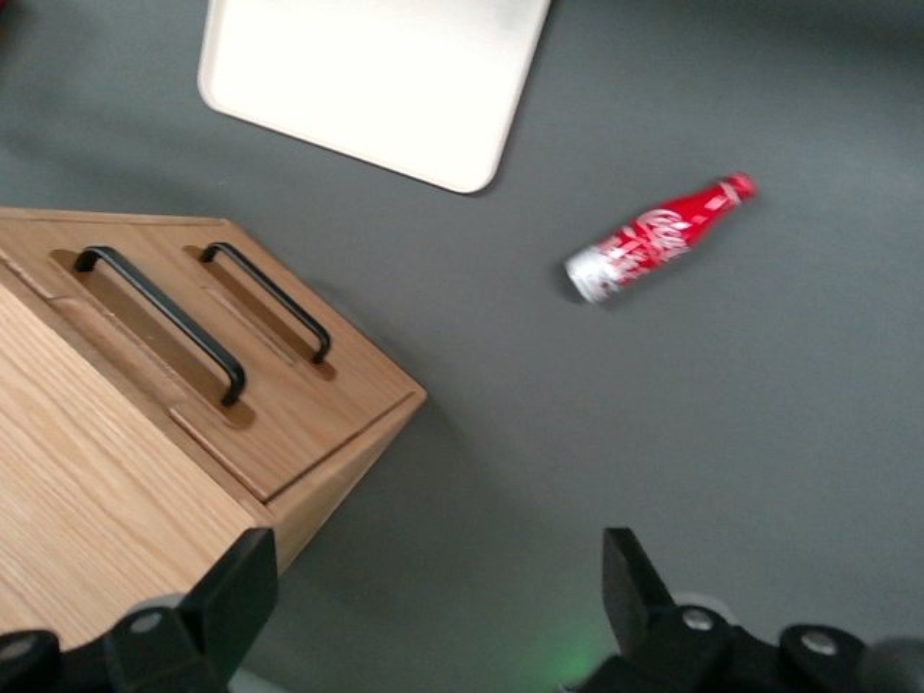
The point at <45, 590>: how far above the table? It's 34.2 cm up.
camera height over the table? It's 61.3 cm up.
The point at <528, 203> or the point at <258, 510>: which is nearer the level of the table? The point at <528, 203> is lower.
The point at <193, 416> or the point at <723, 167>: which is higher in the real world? The point at <193, 416> is higher.
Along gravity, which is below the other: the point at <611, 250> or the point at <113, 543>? The point at <611, 250> is lower.
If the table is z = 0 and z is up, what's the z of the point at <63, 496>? It's 34.0 cm up.
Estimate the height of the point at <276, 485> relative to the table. It's 30.2 cm up.
